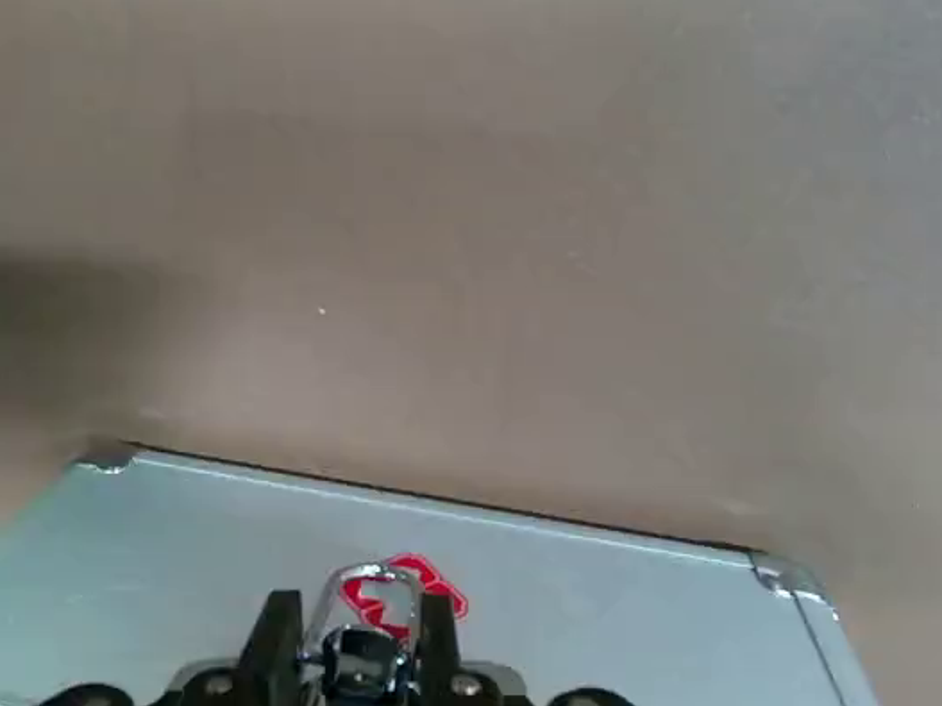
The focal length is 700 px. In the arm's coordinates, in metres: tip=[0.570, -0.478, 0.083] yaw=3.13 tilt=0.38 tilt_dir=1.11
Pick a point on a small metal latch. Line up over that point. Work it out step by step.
Small metal latch: pixel (351, 672)
Spot straight below the gripper: (363, 629)
Offset right in the image ≈ 0.001 m
Offset up in the image ≈ 0.003 m
Image right, in the arm's axes = (cos(yaw), sin(yaw)) = (cos(3.13), sin(3.13)) = (-1.000, 0.012)
Image up, in the arm's axes = (-sin(yaw), cos(yaw)) = (-0.012, -1.000)
Move = offset right * image right + offset up * image up = 0.001 * (-1.000, 0.012) + 0.003 * (-0.012, -1.000) = (-0.001, -0.003) m
Goal = tip + move = (0.570, -0.478) + (-0.001, -0.003) = (0.569, -0.481) m
Length of the move = sqrt((-0.001)^2 + (-0.003)^2) = 0.003 m
Lined up to begin with (within 0.02 m)? 0.003 < 0.02, so yes
